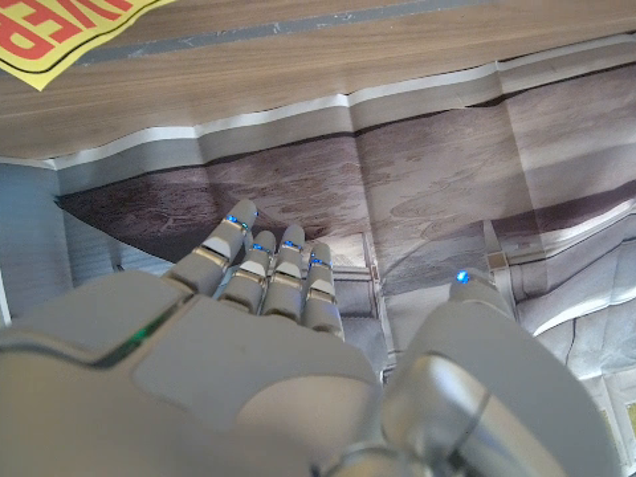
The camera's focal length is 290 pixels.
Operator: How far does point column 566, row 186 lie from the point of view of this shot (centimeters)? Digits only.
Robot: 42.9
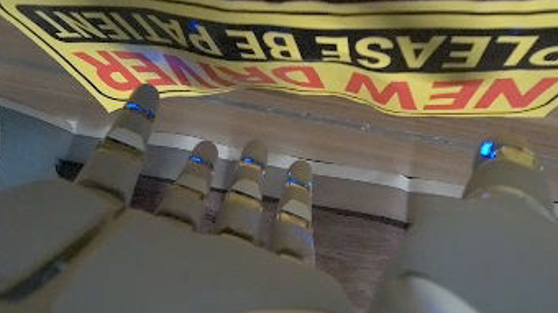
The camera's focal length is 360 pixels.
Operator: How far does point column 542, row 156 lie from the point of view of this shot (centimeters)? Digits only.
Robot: 25.9
